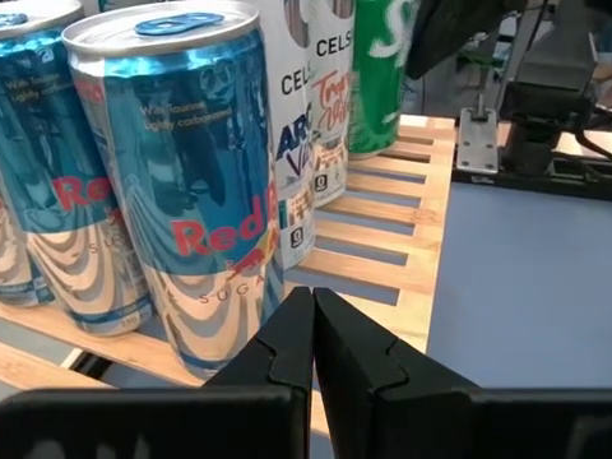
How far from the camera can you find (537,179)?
54.7 cm

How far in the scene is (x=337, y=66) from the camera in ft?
0.661

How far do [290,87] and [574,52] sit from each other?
0.448 m

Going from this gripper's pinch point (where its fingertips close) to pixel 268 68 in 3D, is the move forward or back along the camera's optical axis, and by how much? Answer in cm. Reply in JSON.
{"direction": "forward", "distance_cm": 3.3}

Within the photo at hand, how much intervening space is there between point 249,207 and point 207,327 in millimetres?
53

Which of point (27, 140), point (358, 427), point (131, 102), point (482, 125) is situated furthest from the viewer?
point (482, 125)

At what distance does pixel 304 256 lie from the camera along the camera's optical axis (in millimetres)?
217

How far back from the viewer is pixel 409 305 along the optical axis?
0.203 meters

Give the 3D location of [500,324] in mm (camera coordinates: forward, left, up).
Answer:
(414, -187, -92)

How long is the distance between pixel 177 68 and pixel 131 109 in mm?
16

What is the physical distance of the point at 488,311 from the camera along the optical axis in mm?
425

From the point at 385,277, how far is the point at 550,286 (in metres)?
0.309

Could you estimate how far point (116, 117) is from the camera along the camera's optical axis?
0.340 feet

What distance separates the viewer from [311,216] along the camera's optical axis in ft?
0.685

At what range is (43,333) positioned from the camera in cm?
18.9

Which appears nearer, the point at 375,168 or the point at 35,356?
the point at 35,356

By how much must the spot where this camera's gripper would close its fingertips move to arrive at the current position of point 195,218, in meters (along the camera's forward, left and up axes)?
(0.013, 0.034, 0.024)

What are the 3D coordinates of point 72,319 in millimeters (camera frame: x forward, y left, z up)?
(185, 110, -42)

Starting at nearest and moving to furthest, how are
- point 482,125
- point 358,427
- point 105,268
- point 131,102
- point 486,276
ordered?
point 358,427, point 131,102, point 105,268, point 486,276, point 482,125

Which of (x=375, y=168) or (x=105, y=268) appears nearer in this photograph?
(x=105, y=268)

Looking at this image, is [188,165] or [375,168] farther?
[375,168]

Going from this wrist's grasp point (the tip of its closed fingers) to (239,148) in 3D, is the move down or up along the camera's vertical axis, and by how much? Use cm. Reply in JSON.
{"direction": "up", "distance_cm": 4.3}

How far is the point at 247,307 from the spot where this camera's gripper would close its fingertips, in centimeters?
5.1

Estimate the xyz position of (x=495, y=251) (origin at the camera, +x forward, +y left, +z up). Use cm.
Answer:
(48.1, -21.1, -2.5)

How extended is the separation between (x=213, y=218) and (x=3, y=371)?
0.136m

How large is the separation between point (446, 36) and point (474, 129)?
34.3 cm

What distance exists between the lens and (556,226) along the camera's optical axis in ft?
1.666
